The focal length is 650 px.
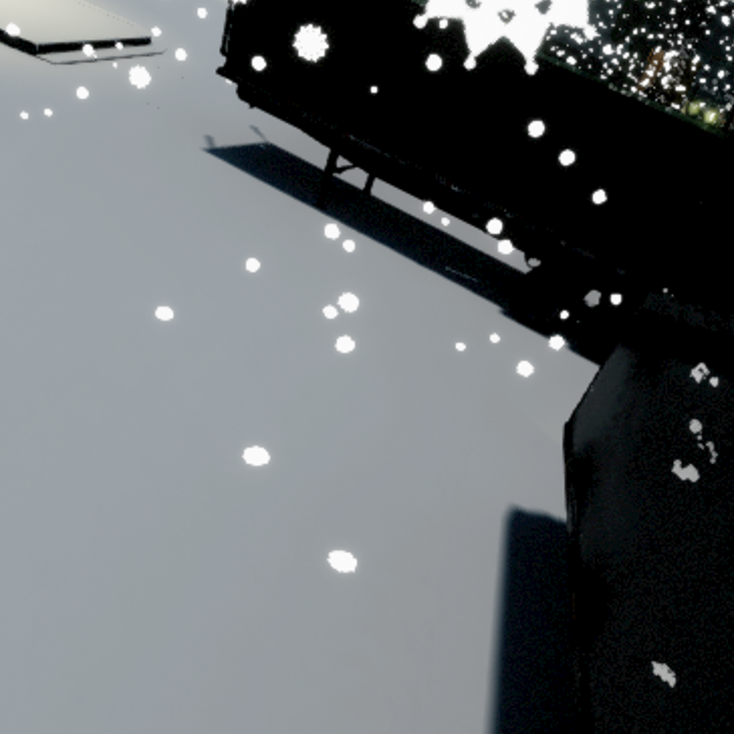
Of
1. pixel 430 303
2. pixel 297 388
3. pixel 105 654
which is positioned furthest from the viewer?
pixel 430 303

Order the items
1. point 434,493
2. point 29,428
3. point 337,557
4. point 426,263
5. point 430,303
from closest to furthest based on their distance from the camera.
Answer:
point 337,557, point 29,428, point 434,493, point 430,303, point 426,263

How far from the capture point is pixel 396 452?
682 centimetres

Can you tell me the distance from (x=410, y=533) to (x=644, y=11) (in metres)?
58.7

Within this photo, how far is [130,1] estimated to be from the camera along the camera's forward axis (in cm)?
2256

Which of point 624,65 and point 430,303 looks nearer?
point 430,303

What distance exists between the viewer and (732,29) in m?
51.2

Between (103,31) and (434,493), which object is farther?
(103,31)

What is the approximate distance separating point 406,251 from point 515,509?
20.9 ft

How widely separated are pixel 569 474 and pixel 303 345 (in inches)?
156

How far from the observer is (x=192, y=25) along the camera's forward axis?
2270cm

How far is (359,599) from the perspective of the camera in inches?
200

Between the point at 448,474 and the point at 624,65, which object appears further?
the point at 624,65

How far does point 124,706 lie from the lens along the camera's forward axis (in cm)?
393

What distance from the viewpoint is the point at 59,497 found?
5.12m

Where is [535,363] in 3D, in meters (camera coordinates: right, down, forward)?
(2.58, -0.01, 9.63)

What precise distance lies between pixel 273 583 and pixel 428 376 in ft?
13.2

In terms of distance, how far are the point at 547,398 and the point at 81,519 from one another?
612cm

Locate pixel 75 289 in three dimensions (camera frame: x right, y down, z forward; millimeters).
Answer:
(-3248, -839, 7576)

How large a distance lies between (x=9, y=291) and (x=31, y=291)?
0.68ft

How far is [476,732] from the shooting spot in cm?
440

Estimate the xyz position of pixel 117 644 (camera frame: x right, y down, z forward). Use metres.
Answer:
(-1.62, 1.84, 4.25)

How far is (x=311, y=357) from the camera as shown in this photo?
25.8 feet
